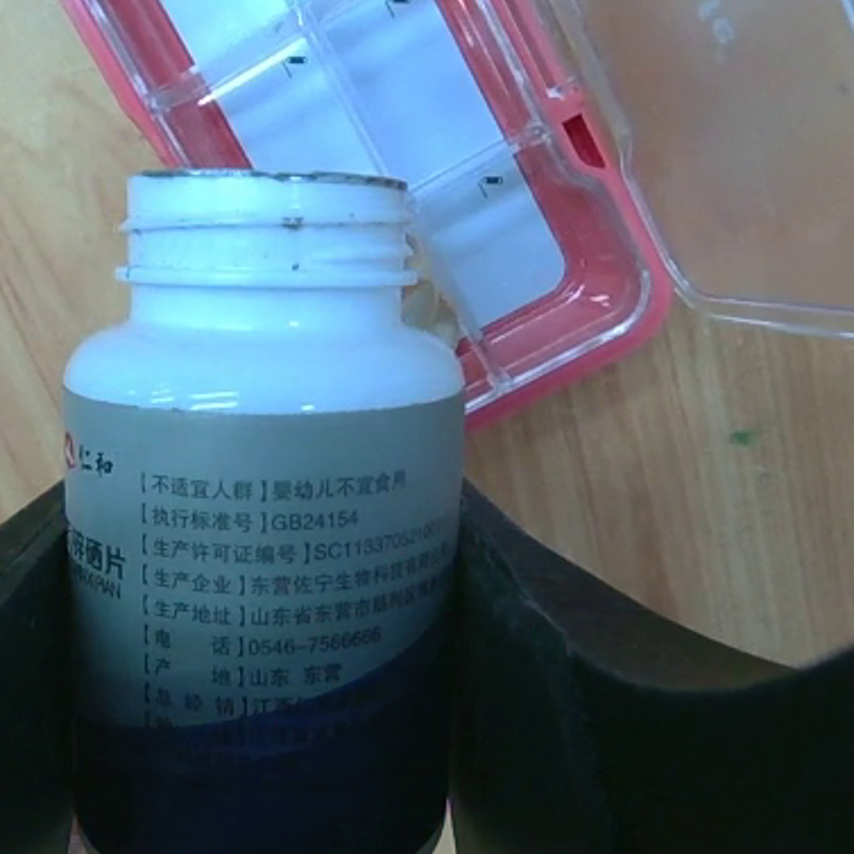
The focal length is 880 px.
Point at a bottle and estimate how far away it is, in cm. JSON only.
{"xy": [261, 431], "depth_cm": 8.9}
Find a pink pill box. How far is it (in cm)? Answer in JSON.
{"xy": [624, 48], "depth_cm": 12.6}
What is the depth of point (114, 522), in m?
0.096
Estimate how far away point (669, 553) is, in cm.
17.4
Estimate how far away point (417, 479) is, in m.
0.097
